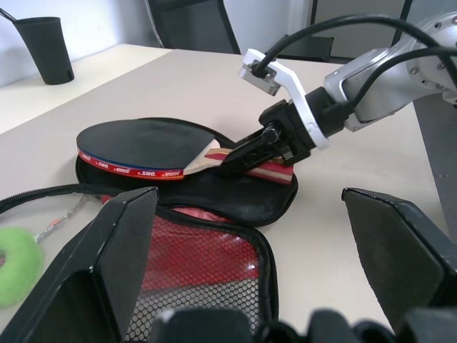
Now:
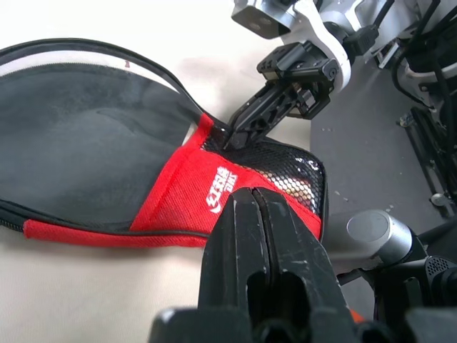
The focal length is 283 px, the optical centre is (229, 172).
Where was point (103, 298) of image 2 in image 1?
out of view
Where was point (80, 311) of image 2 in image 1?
out of view
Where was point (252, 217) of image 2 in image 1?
on the gripper
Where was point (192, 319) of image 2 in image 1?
on the gripper
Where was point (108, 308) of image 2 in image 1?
out of view
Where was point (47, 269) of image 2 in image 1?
out of view
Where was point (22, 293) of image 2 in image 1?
out of view
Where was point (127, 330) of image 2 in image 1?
out of view
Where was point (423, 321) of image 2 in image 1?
on the gripper
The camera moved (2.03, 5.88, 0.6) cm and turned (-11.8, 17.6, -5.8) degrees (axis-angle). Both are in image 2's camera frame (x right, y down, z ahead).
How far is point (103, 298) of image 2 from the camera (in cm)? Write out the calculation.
In image 1: out of view, so can't triangulate
Estimated depth ≈ 15.7 cm
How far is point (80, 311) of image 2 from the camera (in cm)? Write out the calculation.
In image 1: out of view, so can't triangulate
Estimated depth ≈ 15.0 cm
